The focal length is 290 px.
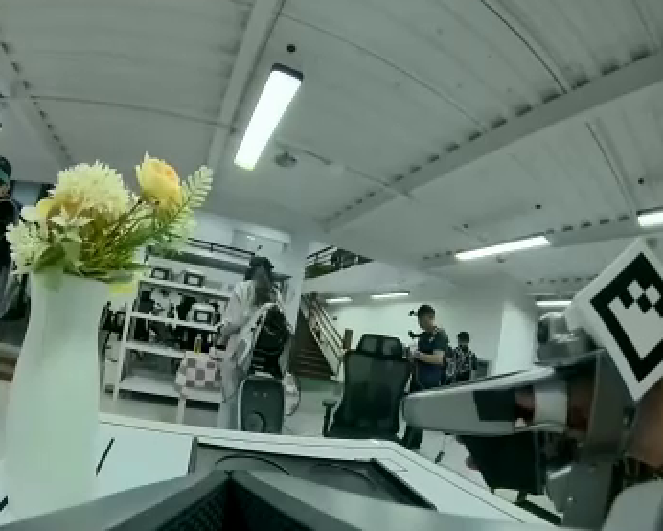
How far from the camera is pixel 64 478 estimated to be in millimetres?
129

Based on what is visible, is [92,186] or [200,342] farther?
[200,342]

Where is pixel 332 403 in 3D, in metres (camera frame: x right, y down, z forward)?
(0.046, 0.950, 1.905)

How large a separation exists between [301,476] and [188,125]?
3.126m

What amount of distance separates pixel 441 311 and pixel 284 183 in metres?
3.832

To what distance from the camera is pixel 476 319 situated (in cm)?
521.3

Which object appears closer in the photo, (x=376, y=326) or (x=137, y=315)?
(x=137, y=315)

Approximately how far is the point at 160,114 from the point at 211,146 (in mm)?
586

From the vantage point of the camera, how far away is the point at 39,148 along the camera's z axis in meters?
2.323

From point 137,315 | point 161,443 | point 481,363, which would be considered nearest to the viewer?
point 161,443

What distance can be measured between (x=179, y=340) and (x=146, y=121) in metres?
2.523

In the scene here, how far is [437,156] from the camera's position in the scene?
292.7cm

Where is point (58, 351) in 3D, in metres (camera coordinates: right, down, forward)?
(-0.216, 0.061, 0.156)

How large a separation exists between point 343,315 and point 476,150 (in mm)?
3381

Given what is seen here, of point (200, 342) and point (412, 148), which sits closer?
point (200, 342)

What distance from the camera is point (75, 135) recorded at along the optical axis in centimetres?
240.2

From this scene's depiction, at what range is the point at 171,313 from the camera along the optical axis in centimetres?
321.9

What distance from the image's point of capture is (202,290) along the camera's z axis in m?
3.185

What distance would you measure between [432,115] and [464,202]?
137.5 centimetres

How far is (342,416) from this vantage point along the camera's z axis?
2038 mm

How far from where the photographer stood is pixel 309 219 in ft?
14.513

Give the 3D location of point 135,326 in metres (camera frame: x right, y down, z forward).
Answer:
(-2.492, 0.713, 3.067)

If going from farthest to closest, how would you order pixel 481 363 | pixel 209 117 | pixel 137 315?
1. pixel 481 363
2. pixel 137 315
3. pixel 209 117
